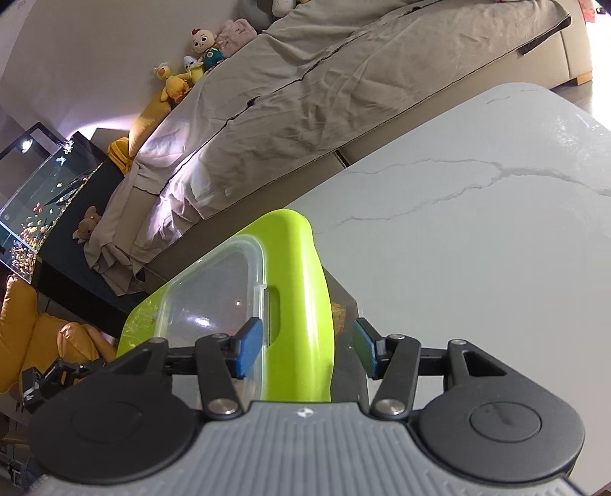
Input: Pick the farther one: the point at (321, 82) or the point at (355, 193).
Output: I think the point at (321, 82).
Input: What's the length of the vector from the point at (329, 361) to the point at (355, 193)?
Output: They're about 35.6cm apart.
Input: Find the distance between the point at (538, 279) and the point at (321, 82).
Output: It comes to 88.9cm.
Input: how much further is the point at (264, 98) than the point at (387, 161) from the cam
Output: Estimated 65.8cm.
Input: Distance of the point at (538, 279) from the lens?
Output: Close to 21.2cm.
Input: Is the point at (414, 148) farther from the camera than the point at (329, 361), or is it the other way around?
Output: Looks like the point at (414, 148).
Input: Not the pixel distance, the real one: how far is the point at (264, 98) from the point at (414, 148)?
Output: I'd say 93.4cm.
